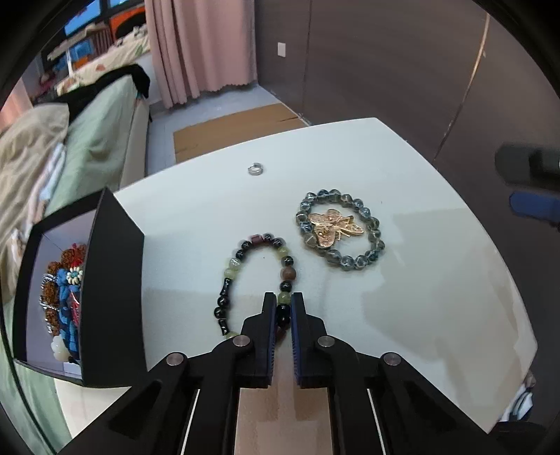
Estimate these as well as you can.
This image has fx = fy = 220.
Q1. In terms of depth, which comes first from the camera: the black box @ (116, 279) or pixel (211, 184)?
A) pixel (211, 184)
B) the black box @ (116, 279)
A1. B

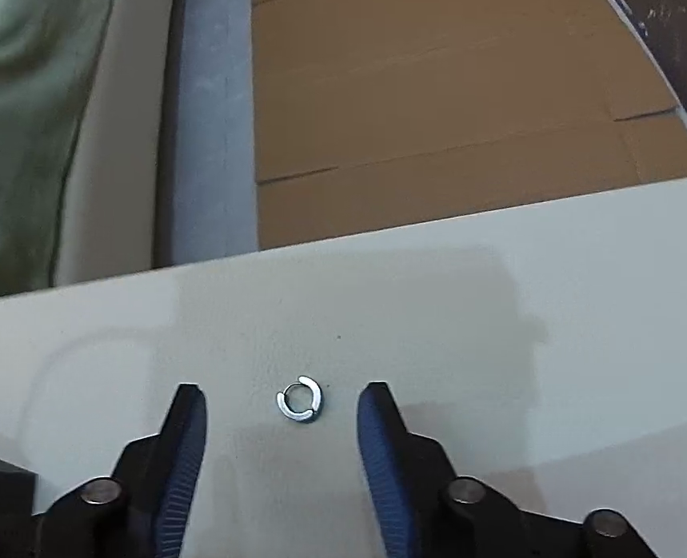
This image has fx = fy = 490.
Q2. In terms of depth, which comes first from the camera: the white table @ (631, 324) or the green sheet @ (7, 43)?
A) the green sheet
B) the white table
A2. B

